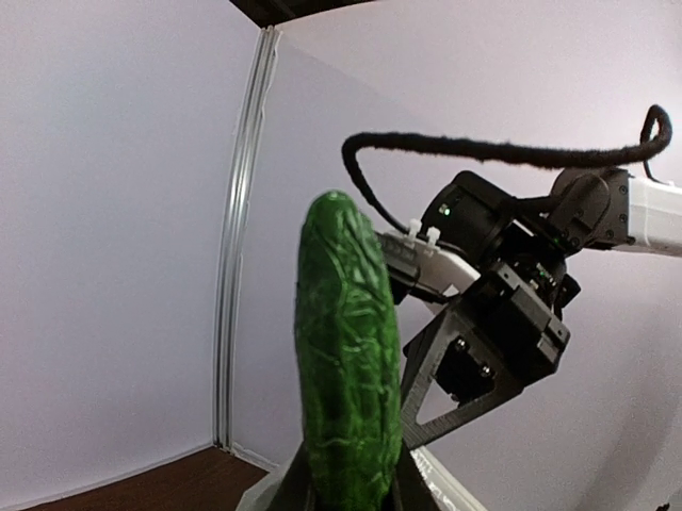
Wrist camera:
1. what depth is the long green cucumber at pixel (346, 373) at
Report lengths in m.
0.065 m
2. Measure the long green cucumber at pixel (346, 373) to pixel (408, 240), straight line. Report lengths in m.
0.162 m
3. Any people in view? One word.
No
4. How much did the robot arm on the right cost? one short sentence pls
I can't tell its cost from a photo.
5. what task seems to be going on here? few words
Robot handling a green vegetable
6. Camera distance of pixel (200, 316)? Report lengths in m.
0.652 m
